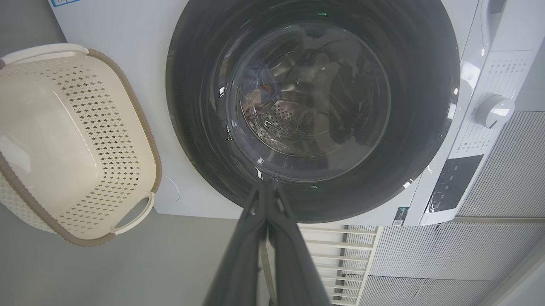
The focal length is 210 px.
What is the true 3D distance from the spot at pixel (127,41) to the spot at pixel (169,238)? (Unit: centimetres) 58.2 centimetres
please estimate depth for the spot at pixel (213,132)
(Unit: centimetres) 38.3 centimetres
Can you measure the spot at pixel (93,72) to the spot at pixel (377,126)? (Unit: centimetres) 49.4 centimetres
